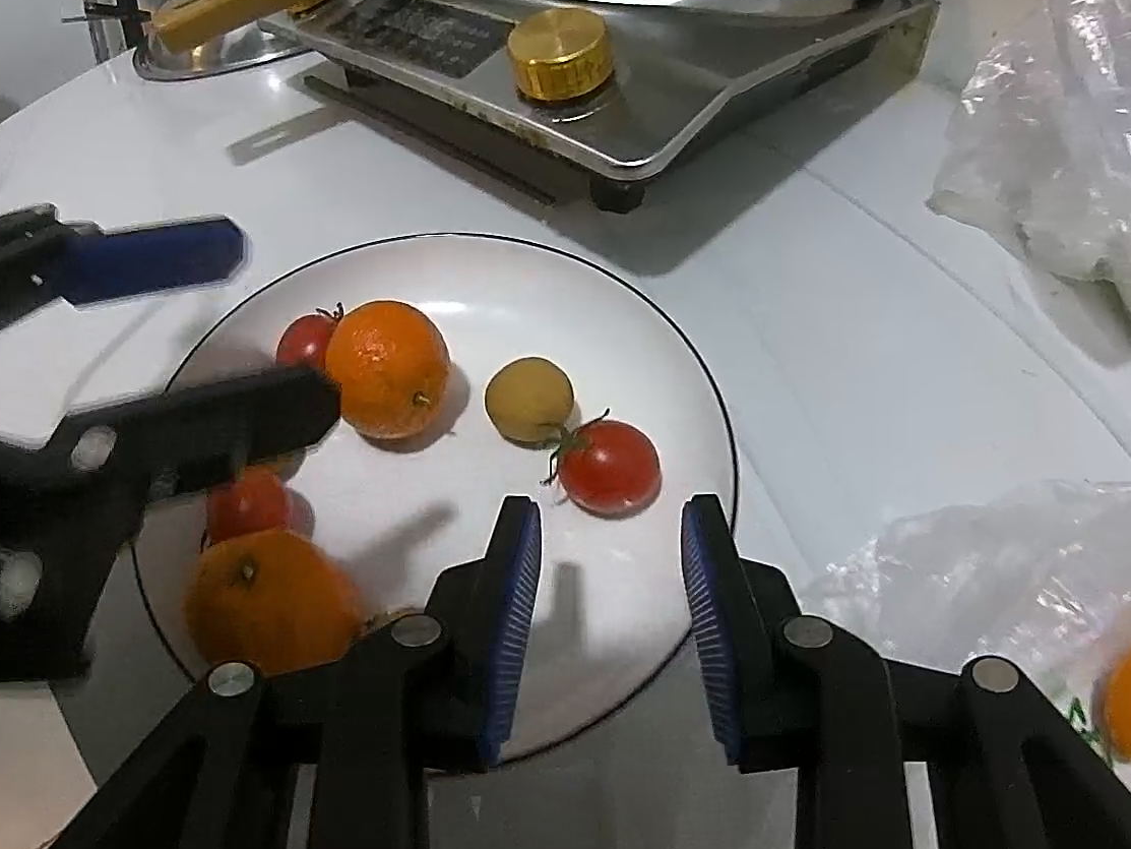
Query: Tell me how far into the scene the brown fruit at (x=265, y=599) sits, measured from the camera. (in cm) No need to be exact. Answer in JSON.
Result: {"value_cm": 11}
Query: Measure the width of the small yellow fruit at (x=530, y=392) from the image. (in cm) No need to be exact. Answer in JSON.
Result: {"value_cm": 3}
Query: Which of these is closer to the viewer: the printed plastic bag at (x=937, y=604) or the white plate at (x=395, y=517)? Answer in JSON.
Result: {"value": "printed plastic bag"}
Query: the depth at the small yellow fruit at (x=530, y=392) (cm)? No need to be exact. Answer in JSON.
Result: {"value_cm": 18}
